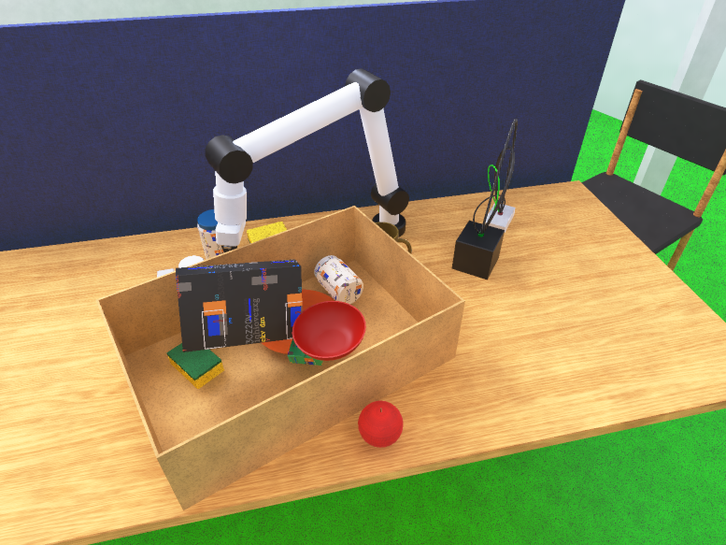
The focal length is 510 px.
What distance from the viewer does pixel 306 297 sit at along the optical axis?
4.033ft

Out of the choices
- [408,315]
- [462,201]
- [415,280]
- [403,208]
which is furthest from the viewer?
[462,201]

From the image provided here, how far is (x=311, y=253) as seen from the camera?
1258mm

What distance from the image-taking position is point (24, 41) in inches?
45.00

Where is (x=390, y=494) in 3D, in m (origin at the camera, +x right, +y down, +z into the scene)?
(0.085, 0.691, 1.604)

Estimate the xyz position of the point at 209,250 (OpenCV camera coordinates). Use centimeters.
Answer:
(-38.7, -5.7, 130.2)

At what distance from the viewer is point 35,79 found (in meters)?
1.196

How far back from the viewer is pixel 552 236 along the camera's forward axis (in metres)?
1.443

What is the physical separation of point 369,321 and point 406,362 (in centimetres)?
20.7

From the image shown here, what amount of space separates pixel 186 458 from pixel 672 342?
103.2 centimetres

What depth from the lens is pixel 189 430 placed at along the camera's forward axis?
3.205 ft

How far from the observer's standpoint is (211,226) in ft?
4.124

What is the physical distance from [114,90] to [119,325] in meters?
0.587

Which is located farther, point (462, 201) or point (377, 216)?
point (462, 201)

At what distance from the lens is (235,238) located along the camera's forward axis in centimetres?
112.1

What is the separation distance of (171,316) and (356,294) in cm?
41.5

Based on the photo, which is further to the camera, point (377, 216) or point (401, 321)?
point (377, 216)
